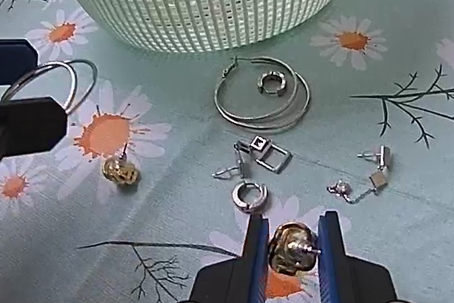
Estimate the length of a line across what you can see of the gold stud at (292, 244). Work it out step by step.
Physical span ≈ 1.5 cm
Edges: (292, 222), (292, 275)
Apparent span = 275 − 222 = 53 px
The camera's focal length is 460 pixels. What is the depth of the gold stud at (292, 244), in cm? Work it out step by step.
Depth = focal length × physical span ÷ apparent span = 460 × 1.5 ÷ 53 = 13.0 cm
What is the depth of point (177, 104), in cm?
21.4
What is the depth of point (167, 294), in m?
0.15
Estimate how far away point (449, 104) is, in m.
0.20
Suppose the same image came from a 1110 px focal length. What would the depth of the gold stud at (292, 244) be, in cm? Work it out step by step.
Depth = focal length × physical span ÷ apparent span = 1110 × 1.5 ÷ 53 = 31.4 cm
